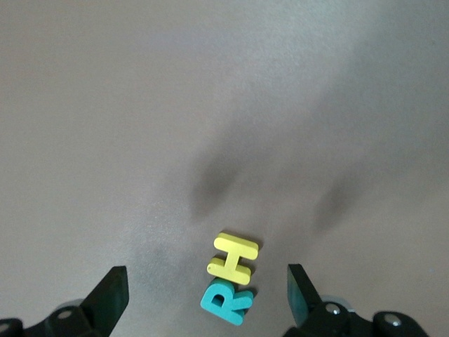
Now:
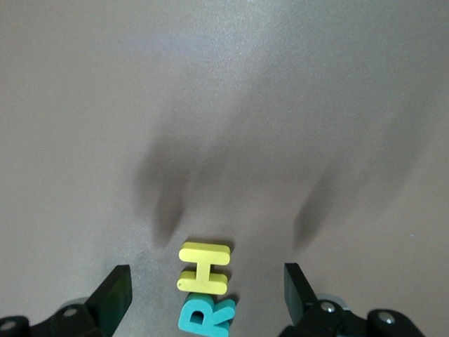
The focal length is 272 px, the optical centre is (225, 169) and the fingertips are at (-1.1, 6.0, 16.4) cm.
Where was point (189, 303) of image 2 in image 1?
[213, 286]
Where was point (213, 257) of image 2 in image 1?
[243, 250]
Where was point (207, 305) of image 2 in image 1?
[228, 291]
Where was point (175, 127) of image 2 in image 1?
[232, 132]
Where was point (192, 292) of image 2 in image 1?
[218, 277]
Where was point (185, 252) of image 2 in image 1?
[219, 241]
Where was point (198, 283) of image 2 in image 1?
[225, 270]
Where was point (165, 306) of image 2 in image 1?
[191, 284]
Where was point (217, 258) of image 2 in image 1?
[246, 252]
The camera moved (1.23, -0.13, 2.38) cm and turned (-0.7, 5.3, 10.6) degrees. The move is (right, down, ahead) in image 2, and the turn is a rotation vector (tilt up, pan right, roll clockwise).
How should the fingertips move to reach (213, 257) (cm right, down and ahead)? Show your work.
In image 1: (243, 250)
Lens distortion: small
Corrected for the turn = (243, 250) rotated by (0.7, -5.3, -10.6) degrees = (232, 244)
Parallax in x = 232 − 213 = 19 px
Pixels from centre = 232 − 225 = 7 px
Depth = (focal length × move right − pixels from centre × move ahead) ÷ parallax = (272 × 1.23 − 7 × 2.38) ÷ 19 = (334.56 − 16.66) ÷ 19 = 317.9 ÷ 19 = 16.7 cm
Right of the camera = (x − centre x) × depth ÷ focal length = (213 − 225) × 16.7 ÷ 272 = -0.7 cm
Down from the camera = (y − centre y) × depth ÷ focal length = (257 − 169) × 16.7 ÷ 272 = 5.4 cm
Offset = (right, down, depth) − fingertips = (-0.7, 5.4, 16.7) − (-1.1, 6.0, 16.4) = (0.4, -0.6, 0.3) cm
If I closed now, would that point be between the fingertips? yes
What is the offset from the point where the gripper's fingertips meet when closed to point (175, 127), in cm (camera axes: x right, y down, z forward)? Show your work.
In image 1: (232, 132)
Lens distortion: small
Corrected for the turn = (232, 132) rotated by (0.7, -5.3, -10.6) degrees = (200, 130)
Parallax in x = 200 − 175 = 25 px
Pixels from centre = 200 − 225 = -25 px
Depth = (focal length × move right − pixels from centre × move ahead) ÷ parallax = (272 × 1.23 − (-25) × 2.38) ÷ 25 = (334.56 − (-59.5)) ÷ 25 = 394.06 ÷ 25 = 15.8 cm
Right of the camera = (x − centre x) × depth ÷ focal length = (175 − 225) × 15.8 ÷ 272 = -2.9 cm
Down from the camera = (y − centre y) × depth ÷ focal length = (127 − 169) × 15.8 ÷ 272 = -2.4 cm
Offset = (right, down, depth) − fingertips = (-2.9, -2.4, 15.8) − (-1.1, 6.0, 16.4) = (-1.8, -8.4, -0.6) cm
If I closed now, would that point be between the fingertips? no
